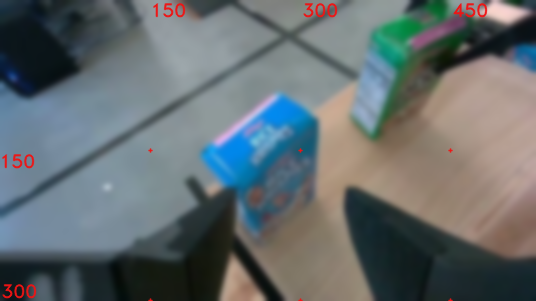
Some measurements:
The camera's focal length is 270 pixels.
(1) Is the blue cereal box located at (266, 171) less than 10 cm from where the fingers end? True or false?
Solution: true
